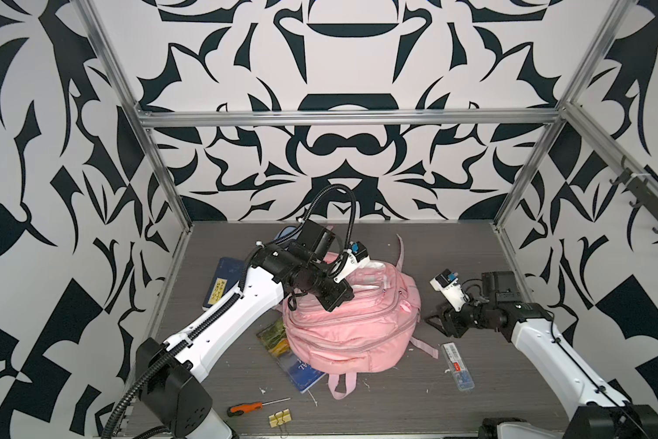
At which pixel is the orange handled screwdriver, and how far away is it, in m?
(234, 410), 0.798 m
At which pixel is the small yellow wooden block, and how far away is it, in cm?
(276, 419), 78.8 cm
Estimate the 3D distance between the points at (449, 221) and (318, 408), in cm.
85.5
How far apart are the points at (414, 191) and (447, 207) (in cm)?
15.9
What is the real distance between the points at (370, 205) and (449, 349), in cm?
58.2
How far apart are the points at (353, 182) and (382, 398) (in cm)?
69.4
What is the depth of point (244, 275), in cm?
52.2
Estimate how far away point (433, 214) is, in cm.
127.7
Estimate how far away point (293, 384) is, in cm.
84.7
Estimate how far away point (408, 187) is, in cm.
117.9
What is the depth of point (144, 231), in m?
1.023
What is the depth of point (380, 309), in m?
0.765
